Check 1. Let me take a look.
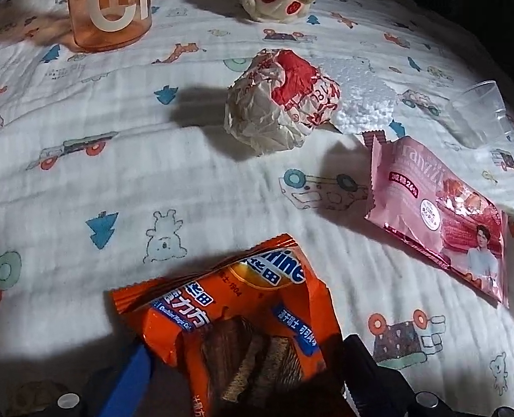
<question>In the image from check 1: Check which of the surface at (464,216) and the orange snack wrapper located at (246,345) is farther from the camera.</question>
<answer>surface at (464,216)</answer>
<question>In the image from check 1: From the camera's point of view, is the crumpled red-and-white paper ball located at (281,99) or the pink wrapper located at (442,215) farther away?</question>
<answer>pink wrapper</answer>
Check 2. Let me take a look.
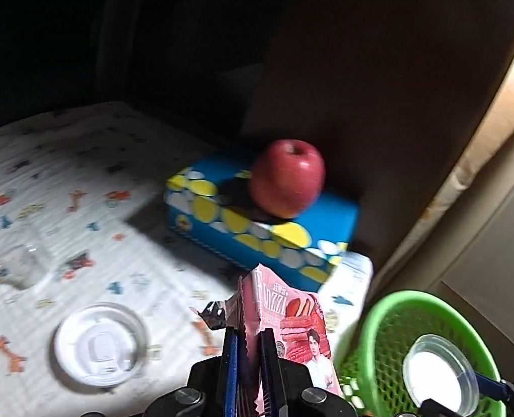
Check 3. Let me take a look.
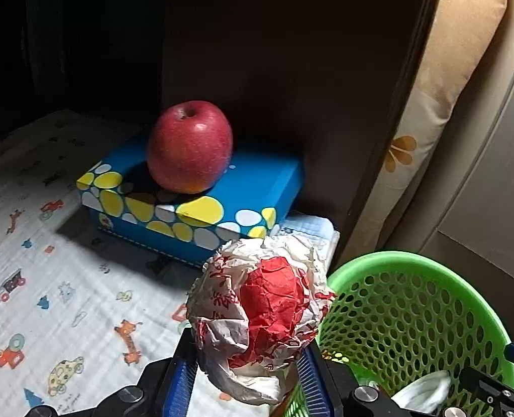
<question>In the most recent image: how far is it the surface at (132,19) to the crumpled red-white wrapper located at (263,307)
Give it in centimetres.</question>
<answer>63.0</answer>
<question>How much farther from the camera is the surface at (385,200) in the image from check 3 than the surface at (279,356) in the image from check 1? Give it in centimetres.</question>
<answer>61.4</answer>
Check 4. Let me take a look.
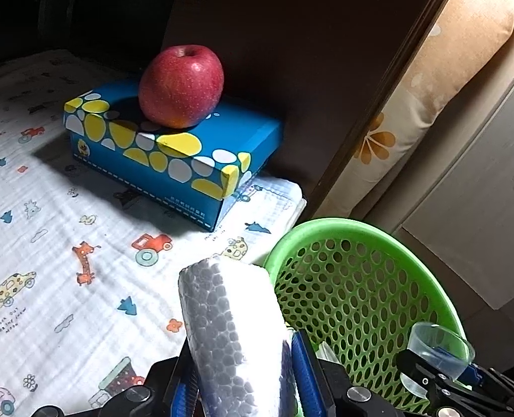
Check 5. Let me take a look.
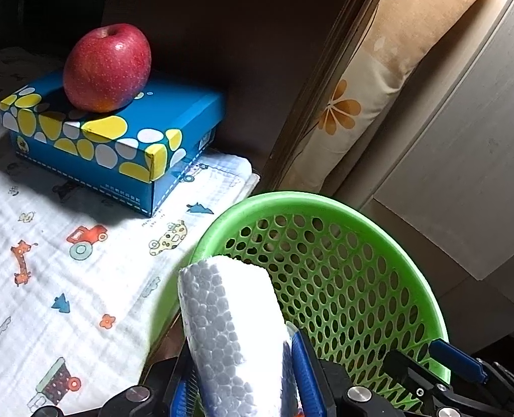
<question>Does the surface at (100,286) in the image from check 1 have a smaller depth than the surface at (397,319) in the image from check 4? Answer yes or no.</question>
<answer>yes</answer>
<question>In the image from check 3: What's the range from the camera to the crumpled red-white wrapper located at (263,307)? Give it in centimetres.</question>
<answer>9.6</answer>
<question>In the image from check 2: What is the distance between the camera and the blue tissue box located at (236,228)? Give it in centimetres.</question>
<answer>35.6</answer>
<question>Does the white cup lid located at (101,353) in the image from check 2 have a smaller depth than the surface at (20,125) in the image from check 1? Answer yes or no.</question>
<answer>no</answer>
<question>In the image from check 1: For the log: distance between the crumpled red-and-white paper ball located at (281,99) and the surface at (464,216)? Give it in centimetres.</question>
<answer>13.8</answer>
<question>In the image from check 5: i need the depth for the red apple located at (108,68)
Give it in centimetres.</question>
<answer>22.5</answer>
